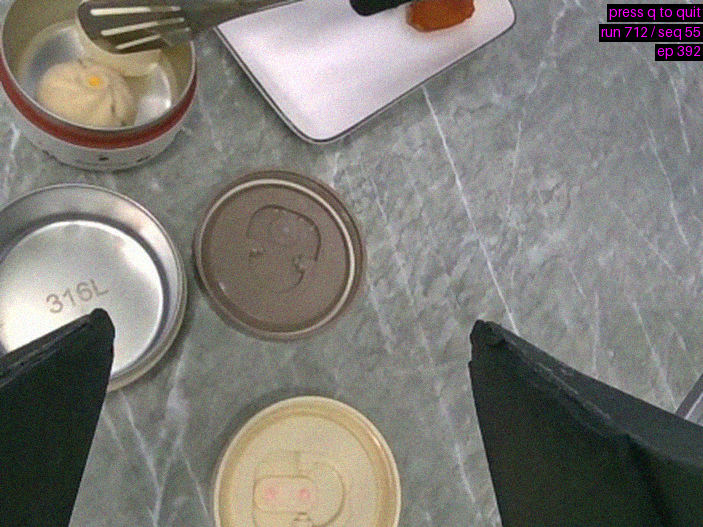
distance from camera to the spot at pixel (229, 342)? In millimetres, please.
~395 millimetres

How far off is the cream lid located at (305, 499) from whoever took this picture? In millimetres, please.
~382 millimetres

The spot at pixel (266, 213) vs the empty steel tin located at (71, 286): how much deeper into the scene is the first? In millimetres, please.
~65 millimetres

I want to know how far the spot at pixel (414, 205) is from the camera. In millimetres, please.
~479 millimetres

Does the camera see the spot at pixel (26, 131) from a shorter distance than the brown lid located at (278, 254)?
Yes

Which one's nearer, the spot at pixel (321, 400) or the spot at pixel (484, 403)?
The spot at pixel (484, 403)

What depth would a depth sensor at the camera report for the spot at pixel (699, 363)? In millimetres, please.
~548 millimetres

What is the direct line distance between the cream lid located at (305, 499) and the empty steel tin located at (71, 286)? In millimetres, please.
~191 millimetres

